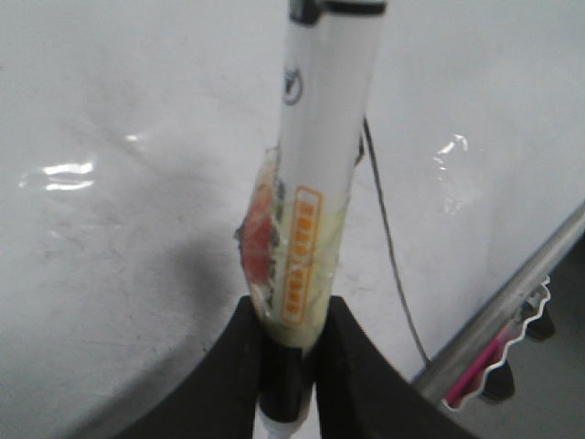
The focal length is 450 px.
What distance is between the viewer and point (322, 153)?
6.9 cm

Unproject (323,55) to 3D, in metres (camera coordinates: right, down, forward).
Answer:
(0.004, -0.020, 0.061)

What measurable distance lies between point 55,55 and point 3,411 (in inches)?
3.75

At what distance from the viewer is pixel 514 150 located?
284 mm

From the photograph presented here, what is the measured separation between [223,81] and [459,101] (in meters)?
0.143

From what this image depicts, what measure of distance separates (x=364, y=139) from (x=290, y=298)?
0.126 metres

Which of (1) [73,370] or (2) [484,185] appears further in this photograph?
(2) [484,185]

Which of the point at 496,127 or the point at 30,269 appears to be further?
the point at 496,127

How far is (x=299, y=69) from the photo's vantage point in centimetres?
6.4

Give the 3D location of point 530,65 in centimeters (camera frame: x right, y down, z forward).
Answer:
(15.0, -8.6, 28.7)

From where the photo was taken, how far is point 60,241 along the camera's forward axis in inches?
4.91

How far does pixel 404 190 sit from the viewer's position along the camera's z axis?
219 millimetres

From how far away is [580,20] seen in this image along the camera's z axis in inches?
13.05

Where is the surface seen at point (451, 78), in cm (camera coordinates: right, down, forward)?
(8.1, -6.3, 23.4)

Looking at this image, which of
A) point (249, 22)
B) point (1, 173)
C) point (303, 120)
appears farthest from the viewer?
point (249, 22)

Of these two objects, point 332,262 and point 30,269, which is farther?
point 30,269

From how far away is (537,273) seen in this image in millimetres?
302

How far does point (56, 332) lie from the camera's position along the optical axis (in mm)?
127

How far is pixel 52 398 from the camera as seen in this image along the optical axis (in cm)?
12.8

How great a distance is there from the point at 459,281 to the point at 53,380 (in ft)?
0.677

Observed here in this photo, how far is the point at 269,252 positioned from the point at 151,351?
7.5cm

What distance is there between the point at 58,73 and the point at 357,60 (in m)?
0.093

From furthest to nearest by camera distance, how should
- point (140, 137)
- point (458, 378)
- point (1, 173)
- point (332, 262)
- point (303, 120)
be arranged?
point (458, 378) → point (140, 137) → point (1, 173) → point (332, 262) → point (303, 120)
